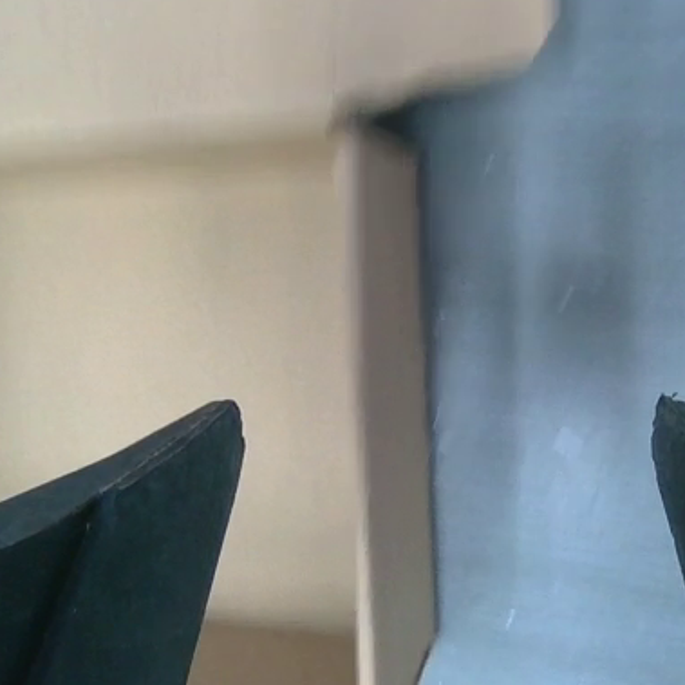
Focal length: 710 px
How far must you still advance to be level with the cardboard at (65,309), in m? 0.108
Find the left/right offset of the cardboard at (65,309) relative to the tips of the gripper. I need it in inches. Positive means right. -6.1
